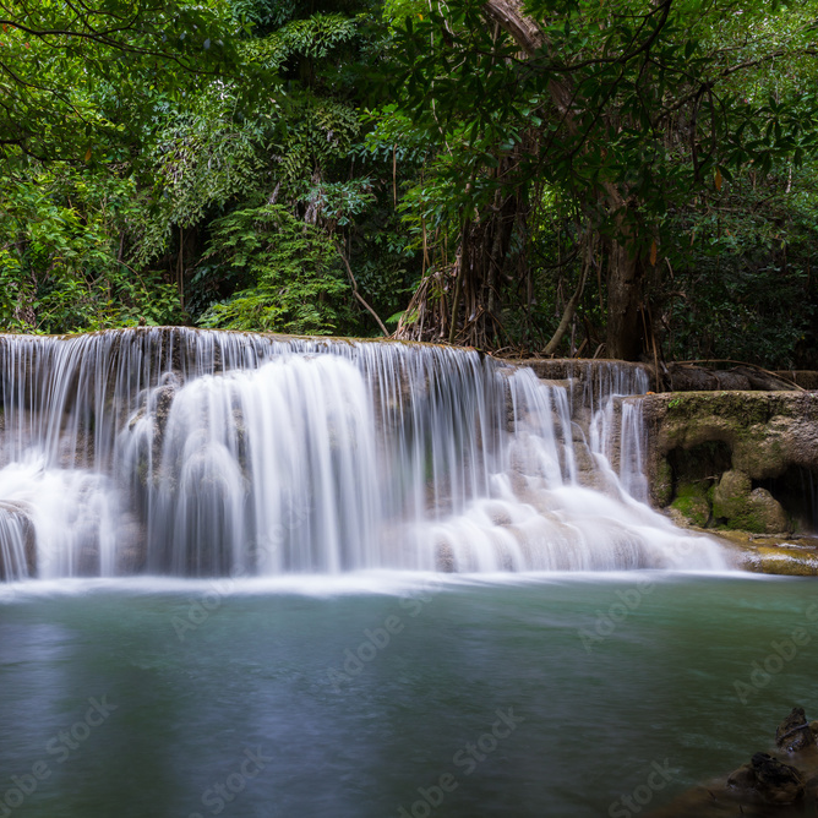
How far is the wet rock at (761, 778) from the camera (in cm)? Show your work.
Edge pixels: (733, 771), (802, 796)
Actual size ≈ 25.5 cm
Size in pixels = sqrt((802 - 733)^2 + (796 - 771)^2) = 73 px
Focal length ≈ 870 px
Depth = focal length * actual size / size in pixels = 870 * 25.5 / 73 = 303.9 cm
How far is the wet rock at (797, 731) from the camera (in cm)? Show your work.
Edge pixels: (795, 707), (795, 751)
Actual size ≈ 18.0 cm
Size in pixels = 751 - 707 = 44 px
Depth = focal length * actual size / size in pixels = 870 * 18.0 / 44 = 355.9 cm
